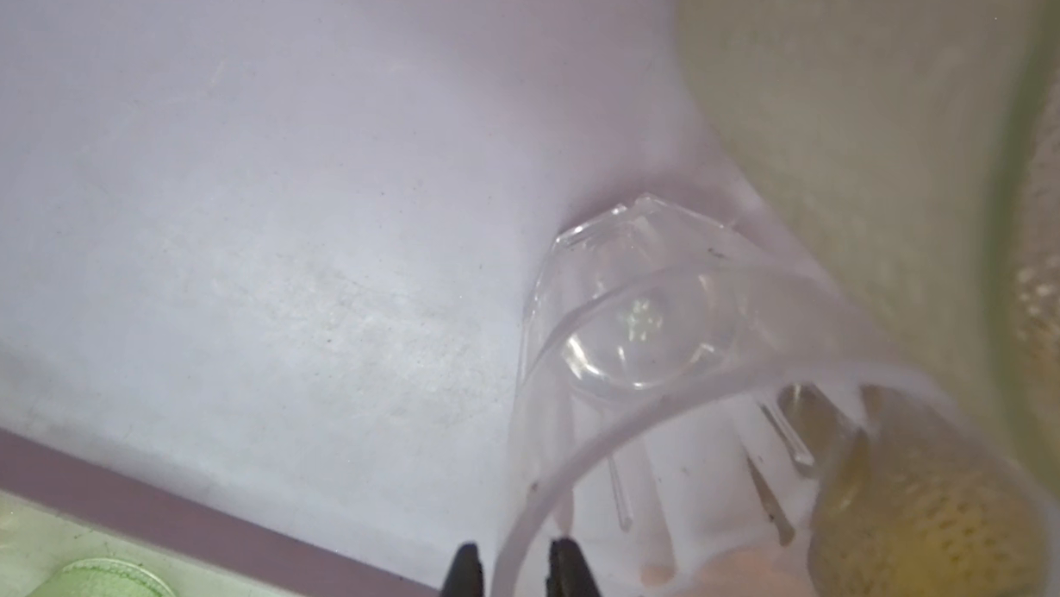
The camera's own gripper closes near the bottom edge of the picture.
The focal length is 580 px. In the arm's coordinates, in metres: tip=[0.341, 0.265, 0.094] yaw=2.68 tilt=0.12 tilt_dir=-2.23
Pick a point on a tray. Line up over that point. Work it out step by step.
Tray: pixel (161, 41)
Going straight down, the gripper lands at: (513, 331)
Error right in the picture ≈ -0.084 m
Error up in the picture ≈ 0.074 m
Picture right, in the arm's axes = (cos(yaw), sin(yaw)) = (cos(2.68), sin(2.68)) = (-0.895, 0.445)
Picture up, in the arm's axes = (-sin(yaw), cos(yaw)) = (-0.445, -0.895)
Move = error right × picture right + error up × picture up = -0.084 × (-0.895, 0.445) + 0.074 × (-0.445, -0.895) = (0.042, -0.104) m
Goal = tip + move = (0.341, 0.265) + (0.042, -0.104) = (0.383, 0.161) m
Distance to move = √(0.042² + (-0.104)²) = 0.112 m
Lined up already (within 0.02 m)? 0.112 ≥ 0.02, so no
